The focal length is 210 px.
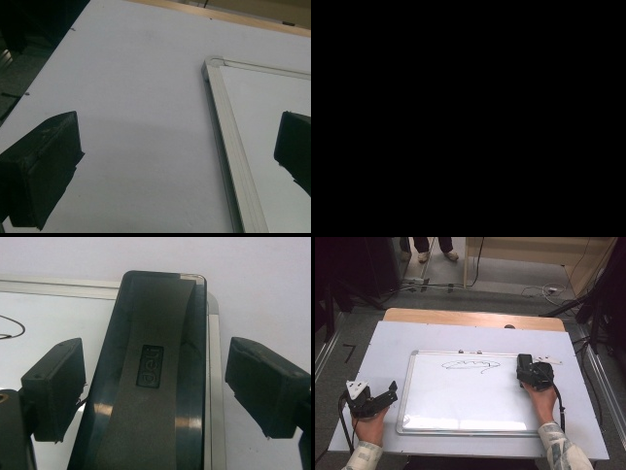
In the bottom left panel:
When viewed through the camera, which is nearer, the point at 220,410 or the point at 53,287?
the point at 220,410

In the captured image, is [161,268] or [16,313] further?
[161,268]

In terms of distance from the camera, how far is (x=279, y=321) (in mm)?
162

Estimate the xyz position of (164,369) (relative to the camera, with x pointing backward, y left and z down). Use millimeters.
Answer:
(-96, -4, 7)

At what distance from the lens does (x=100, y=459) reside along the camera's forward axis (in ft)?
0.25

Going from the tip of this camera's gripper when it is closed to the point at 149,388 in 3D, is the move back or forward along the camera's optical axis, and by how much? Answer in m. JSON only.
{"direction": "back", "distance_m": 0.021}

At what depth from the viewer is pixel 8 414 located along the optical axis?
0.06m

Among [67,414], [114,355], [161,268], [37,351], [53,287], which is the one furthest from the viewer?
[161,268]

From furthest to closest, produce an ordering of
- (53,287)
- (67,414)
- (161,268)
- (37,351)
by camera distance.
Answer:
(161,268), (53,287), (37,351), (67,414)

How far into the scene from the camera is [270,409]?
0.252ft

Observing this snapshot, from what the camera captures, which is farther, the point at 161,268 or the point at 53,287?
the point at 161,268

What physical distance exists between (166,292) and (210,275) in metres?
0.08

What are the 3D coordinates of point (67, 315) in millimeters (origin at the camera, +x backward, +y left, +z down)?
(-149, 64, -27)

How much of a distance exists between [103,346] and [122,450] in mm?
47

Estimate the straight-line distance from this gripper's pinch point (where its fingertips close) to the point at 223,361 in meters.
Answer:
0.05

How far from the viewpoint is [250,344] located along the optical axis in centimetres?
9.2

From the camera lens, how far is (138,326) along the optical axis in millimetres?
108

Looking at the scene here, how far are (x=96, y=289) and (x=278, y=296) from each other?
0.14 m

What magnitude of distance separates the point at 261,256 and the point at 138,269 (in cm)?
11.5

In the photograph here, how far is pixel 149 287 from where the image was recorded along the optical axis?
121 mm

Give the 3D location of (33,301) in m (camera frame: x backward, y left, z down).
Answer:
(-0.154, 0.093, -0.040)

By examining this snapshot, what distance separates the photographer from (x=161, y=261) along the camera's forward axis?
19.1 cm

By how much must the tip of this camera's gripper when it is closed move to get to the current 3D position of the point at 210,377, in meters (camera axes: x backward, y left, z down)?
(-0.012, -0.031, 0.005)

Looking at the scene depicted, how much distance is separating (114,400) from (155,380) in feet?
0.06

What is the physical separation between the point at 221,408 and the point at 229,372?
2.9 centimetres

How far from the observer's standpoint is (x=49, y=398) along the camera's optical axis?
66 millimetres

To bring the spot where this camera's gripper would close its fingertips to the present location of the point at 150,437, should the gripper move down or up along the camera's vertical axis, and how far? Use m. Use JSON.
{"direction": "down", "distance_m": 0.024}
